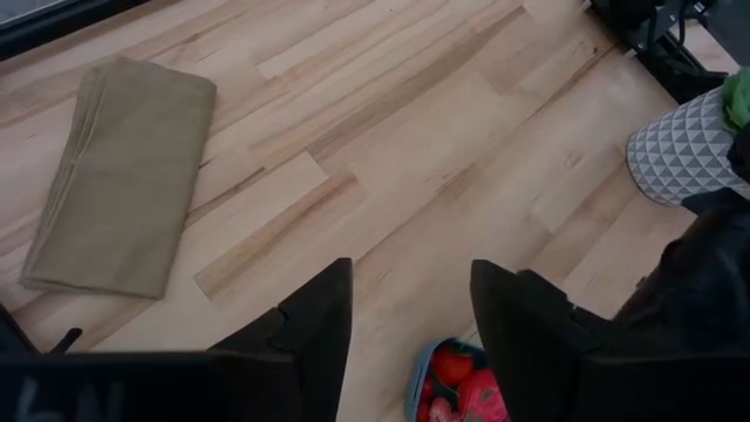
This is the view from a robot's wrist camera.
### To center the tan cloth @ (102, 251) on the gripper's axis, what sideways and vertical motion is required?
left by 267 millimetres and down by 97 millimetres

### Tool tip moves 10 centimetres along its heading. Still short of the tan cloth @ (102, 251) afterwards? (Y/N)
Y

